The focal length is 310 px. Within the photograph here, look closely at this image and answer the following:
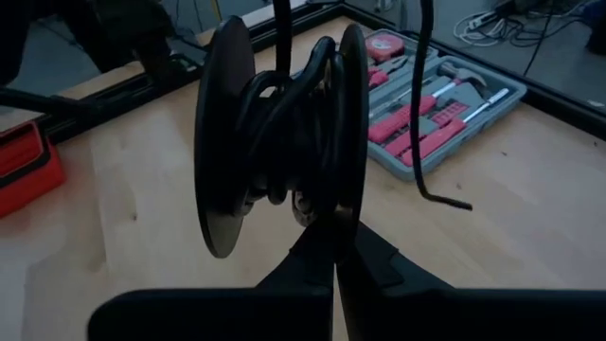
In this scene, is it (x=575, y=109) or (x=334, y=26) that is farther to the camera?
(x=334, y=26)

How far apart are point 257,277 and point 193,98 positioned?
34.7 cm

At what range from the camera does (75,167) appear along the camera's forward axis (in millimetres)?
449

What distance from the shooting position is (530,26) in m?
1.914

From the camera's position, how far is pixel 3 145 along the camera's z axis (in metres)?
0.445

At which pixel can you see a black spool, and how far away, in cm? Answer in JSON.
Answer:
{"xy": [283, 133], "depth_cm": 9.5}

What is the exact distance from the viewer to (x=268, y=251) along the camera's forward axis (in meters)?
0.310

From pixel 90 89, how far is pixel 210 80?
0.645 m

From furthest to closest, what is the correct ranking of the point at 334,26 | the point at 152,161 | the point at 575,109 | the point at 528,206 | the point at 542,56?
the point at 542,56, the point at 334,26, the point at 152,161, the point at 575,109, the point at 528,206

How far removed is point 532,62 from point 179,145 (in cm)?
199.0

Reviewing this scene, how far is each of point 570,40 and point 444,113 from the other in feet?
6.790

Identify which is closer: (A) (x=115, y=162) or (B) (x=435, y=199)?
(B) (x=435, y=199)

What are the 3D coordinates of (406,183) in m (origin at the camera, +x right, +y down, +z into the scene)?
(0.110, 0.013, 0.336)

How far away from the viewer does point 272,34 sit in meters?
0.586

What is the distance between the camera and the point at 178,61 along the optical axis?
0.538 meters

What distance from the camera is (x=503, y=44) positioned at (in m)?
1.842

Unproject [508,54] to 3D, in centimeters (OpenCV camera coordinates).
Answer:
(118.4, -68.4, 177.4)

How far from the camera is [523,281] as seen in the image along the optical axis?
25.4cm
